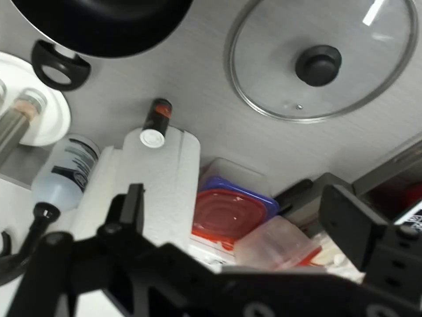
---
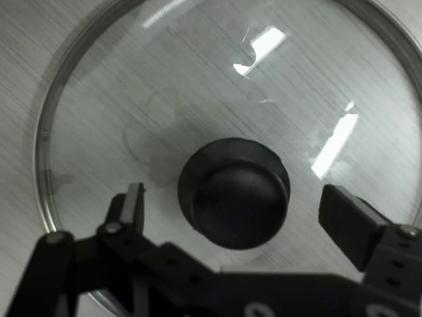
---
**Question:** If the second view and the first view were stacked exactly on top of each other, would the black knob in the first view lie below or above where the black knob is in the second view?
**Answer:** above

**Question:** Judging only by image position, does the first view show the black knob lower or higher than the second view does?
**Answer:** higher

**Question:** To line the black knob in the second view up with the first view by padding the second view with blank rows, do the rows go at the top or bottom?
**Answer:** bottom

